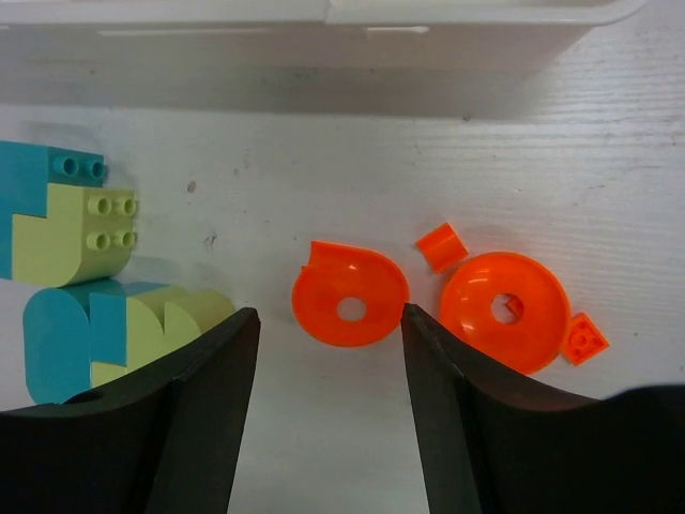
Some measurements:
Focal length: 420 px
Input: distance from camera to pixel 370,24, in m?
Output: 0.122m
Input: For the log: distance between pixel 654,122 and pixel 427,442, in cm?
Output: 14.6cm
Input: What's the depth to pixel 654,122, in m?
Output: 0.157m
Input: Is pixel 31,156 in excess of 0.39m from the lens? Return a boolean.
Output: false
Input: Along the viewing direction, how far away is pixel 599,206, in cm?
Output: 16.5cm
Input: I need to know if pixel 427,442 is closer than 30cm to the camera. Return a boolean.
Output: true
